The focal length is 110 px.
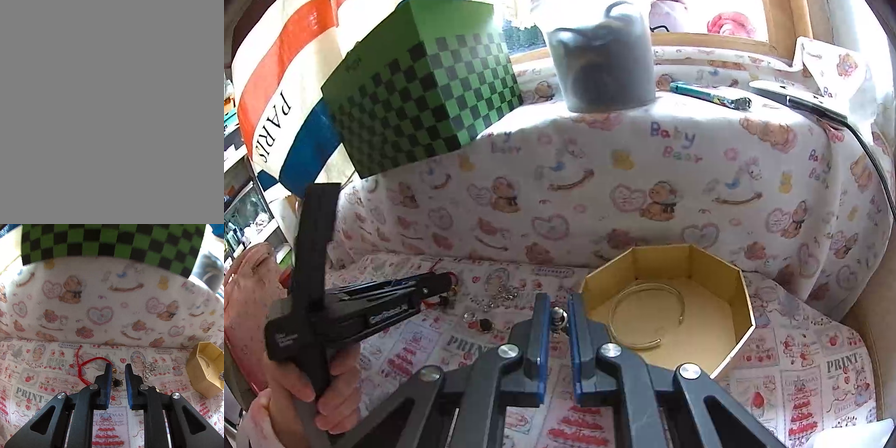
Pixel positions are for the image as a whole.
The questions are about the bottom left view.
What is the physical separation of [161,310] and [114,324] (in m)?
0.07

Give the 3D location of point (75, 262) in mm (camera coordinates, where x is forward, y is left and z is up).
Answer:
(85, 39, 76)

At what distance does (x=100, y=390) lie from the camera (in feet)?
0.26

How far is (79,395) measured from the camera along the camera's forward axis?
6.9cm

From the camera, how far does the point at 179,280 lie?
9.8cm

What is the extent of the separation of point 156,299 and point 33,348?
21.4 cm

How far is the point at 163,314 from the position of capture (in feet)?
0.45

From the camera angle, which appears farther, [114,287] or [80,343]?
[80,343]

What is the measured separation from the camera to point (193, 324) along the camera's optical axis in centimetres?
15.2

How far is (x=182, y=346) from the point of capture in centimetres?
19.7

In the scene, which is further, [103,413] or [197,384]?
[197,384]

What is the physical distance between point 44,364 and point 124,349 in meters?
0.14

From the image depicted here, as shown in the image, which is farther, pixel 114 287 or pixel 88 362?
pixel 88 362

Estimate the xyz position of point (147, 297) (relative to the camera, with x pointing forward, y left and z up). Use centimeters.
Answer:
(12.0, -4.3, 4.8)

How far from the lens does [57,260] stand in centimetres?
8.0

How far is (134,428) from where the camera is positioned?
0.09m

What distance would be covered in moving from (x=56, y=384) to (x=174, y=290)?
0.20m
